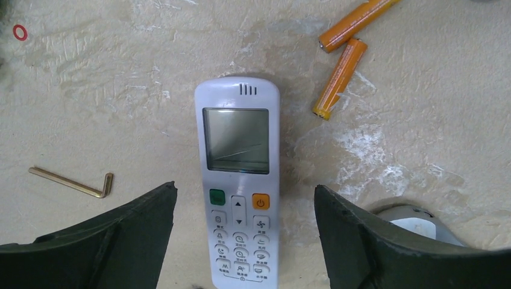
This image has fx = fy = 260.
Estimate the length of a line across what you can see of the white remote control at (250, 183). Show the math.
True span ≈ 4.5 cm
Edge pixels: (202, 183), (279, 183)
Apparent span = 279 - 202 = 77 px
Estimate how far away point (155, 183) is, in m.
0.180
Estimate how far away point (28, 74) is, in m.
0.168
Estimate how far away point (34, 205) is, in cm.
20.1
